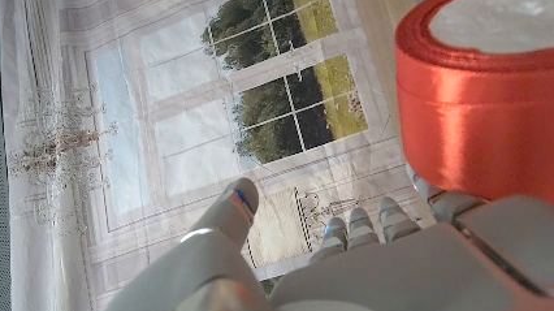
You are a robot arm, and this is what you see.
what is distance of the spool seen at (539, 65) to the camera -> Roughly 86 mm.
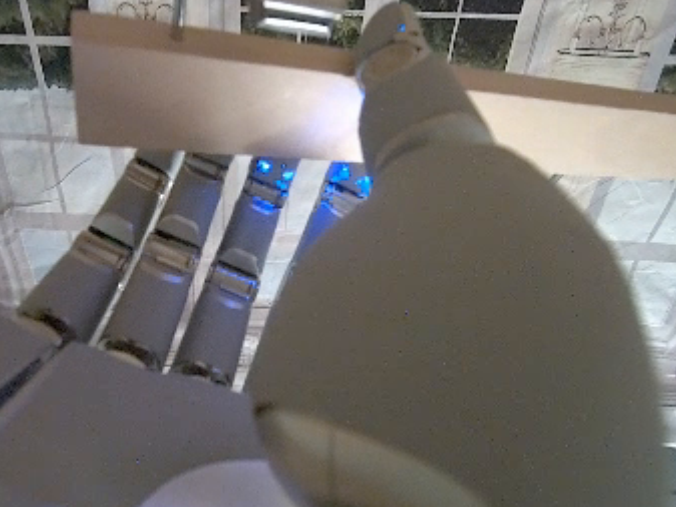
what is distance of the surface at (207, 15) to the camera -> Roughly 543 mm.
